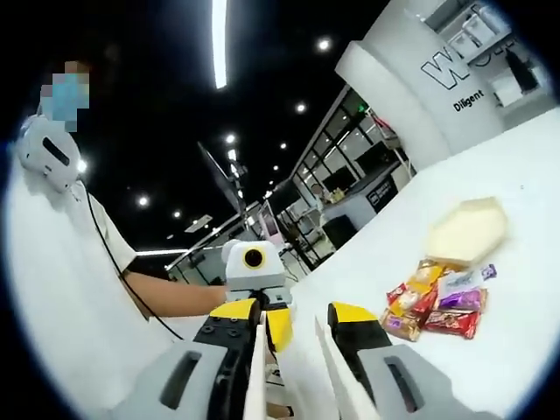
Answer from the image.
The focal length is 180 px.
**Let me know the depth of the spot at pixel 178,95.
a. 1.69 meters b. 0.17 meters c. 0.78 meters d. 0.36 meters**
a

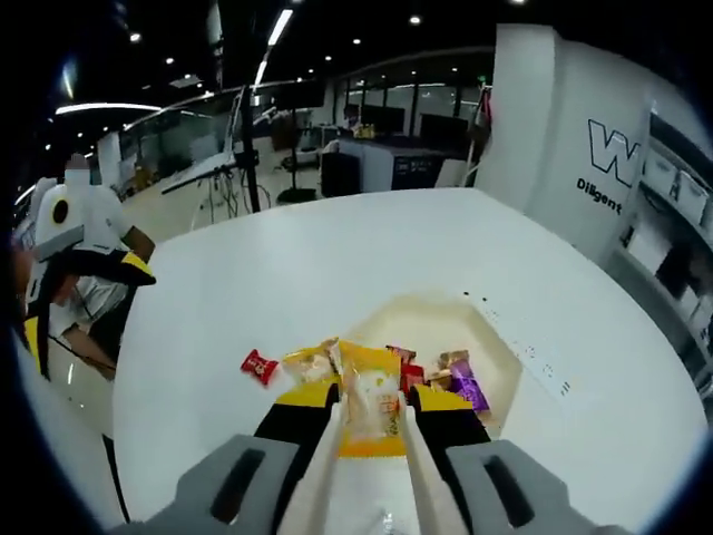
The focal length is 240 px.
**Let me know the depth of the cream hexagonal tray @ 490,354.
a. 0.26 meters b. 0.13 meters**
a

